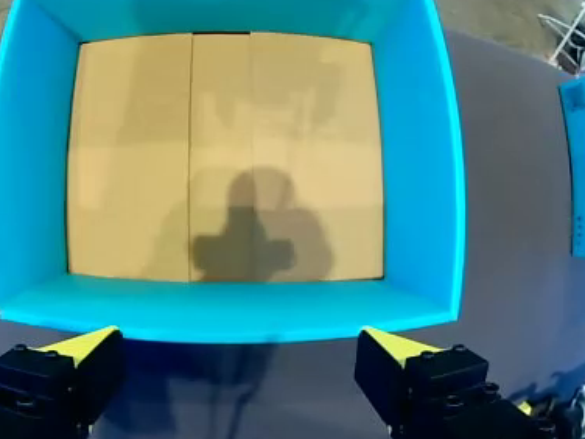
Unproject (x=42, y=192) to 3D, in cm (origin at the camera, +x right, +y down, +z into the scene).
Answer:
(-24.4, -2.6, 25.5)

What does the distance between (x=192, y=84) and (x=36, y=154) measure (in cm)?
18.0

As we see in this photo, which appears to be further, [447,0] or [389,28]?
[447,0]

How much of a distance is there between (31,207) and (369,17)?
39.2cm

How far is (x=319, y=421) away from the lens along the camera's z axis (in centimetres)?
36.3

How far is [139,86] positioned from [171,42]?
0.208ft

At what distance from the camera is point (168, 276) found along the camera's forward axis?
326mm

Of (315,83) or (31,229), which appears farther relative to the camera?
(315,83)

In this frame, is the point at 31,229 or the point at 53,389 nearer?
the point at 53,389

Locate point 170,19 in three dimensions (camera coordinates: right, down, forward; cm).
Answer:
(-12.3, -21.5, 28.6)

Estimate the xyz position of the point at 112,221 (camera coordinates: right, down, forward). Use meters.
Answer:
(-0.190, 0.004, 0.313)

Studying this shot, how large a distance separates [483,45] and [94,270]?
611 millimetres

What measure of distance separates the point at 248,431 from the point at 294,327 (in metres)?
0.242

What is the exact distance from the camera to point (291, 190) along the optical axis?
343 mm

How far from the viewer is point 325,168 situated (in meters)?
0.348

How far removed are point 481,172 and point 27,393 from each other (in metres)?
0.475

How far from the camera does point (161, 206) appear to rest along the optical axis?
32.2cm

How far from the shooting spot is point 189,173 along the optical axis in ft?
1.067

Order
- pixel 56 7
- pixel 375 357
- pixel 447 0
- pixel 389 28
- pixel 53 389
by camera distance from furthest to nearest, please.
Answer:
pixel 447 0
pixel 389 28
pixel 56 7
pixel 375 357
pixel 53 389

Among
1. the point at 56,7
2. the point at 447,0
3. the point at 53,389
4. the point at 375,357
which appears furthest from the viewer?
the point at 447,0

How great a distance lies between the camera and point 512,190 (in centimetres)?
39.9

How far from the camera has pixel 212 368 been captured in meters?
0.340

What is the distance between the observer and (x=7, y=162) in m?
0.194
